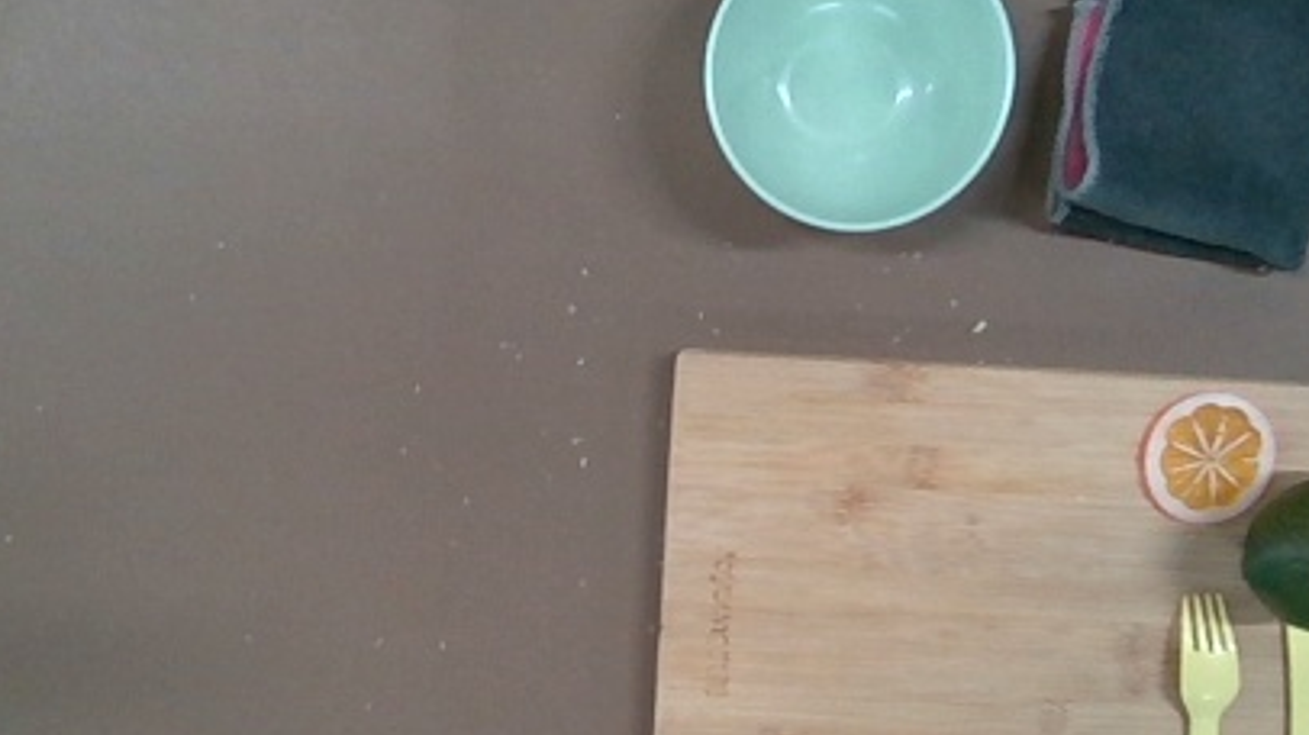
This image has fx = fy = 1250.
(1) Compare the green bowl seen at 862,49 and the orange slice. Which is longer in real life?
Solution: green bowl
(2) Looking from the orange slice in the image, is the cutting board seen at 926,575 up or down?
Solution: down
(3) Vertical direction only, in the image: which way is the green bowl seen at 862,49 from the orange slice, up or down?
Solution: up
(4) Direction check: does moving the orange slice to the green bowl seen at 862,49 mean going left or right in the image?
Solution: left
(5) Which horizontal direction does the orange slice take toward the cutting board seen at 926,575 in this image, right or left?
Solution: left
